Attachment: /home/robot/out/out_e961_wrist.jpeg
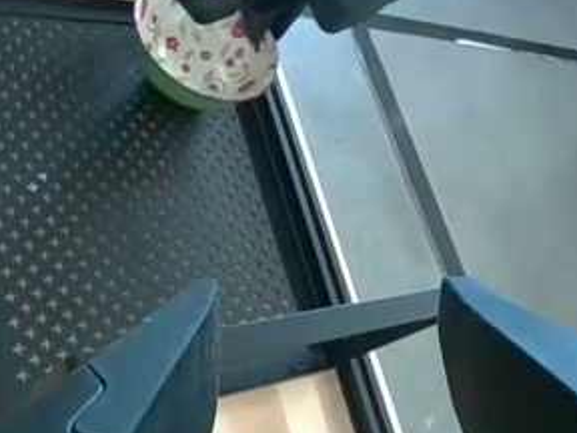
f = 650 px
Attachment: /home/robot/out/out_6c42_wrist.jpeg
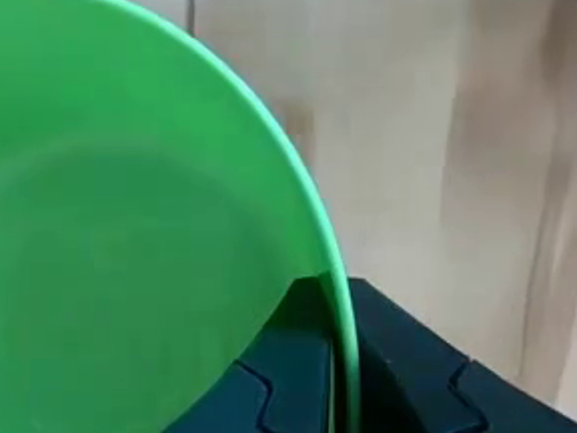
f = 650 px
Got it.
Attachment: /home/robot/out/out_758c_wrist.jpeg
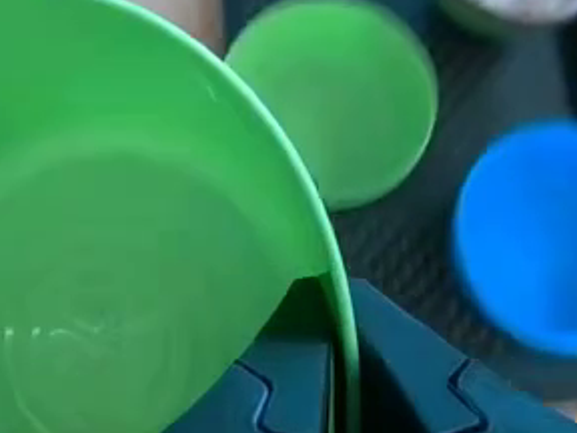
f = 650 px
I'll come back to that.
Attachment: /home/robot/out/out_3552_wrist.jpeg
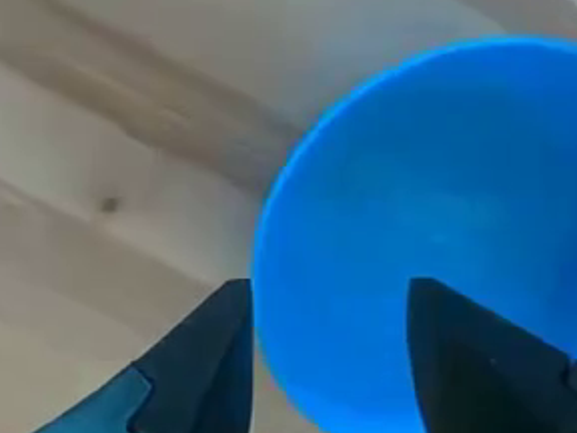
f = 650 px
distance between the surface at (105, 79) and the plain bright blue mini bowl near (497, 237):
0.13 m
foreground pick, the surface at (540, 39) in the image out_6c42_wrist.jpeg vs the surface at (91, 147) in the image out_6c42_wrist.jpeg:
The surface at (91, 147) in the image out_6c42_wrist.jpeg
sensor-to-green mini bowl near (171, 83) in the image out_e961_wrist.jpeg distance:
0.46 m
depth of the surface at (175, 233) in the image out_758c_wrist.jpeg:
0.14 m
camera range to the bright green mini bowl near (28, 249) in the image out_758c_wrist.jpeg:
0.14 m
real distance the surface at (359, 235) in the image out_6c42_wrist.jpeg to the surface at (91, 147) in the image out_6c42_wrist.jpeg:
0.11 m
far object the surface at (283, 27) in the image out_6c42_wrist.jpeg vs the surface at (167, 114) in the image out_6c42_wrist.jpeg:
The surface at (283, 27) in the image out_6c42_wrist.jpeg
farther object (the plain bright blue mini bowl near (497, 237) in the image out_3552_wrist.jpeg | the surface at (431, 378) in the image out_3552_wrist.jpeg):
The plain bright blue mini bowl near (497, 237) in the image out_3552_wrist.jpeg
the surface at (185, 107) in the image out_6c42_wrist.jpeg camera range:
0.12 m
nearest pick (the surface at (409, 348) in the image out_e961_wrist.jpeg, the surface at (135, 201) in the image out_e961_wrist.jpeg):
The surface at (135, 201) in the image out_e961_wrist.jpeg
